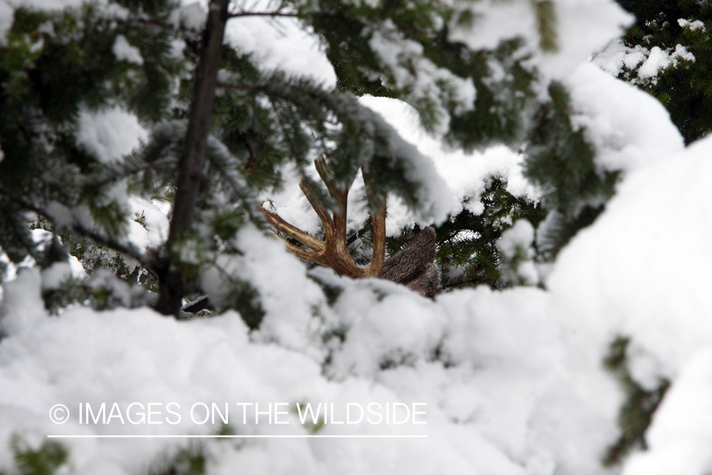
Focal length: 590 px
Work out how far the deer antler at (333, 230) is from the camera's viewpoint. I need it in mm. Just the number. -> 1422
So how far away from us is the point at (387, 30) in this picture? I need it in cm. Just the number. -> 44.2
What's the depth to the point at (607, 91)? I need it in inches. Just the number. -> 17.8
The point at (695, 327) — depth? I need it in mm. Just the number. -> 328
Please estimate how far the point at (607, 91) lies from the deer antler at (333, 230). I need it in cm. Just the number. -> 100.5
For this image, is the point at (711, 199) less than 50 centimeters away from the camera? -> Yes
